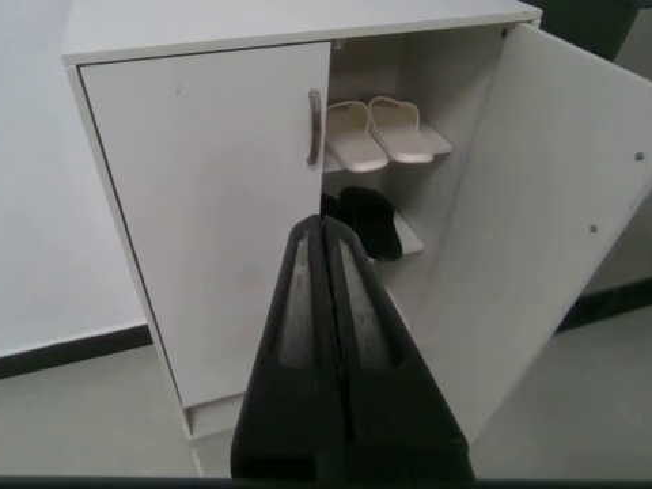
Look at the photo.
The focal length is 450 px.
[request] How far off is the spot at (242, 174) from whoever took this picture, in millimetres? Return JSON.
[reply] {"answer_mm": 441}
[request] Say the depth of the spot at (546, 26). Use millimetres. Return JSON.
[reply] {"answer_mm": 609}
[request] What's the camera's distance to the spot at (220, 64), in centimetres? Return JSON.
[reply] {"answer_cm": 36.5}
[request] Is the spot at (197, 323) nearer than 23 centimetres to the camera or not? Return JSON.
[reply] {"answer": false}
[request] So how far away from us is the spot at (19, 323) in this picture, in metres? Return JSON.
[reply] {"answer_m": 0.753}
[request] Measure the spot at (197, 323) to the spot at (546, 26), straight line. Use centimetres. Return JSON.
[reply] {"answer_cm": 59.6}
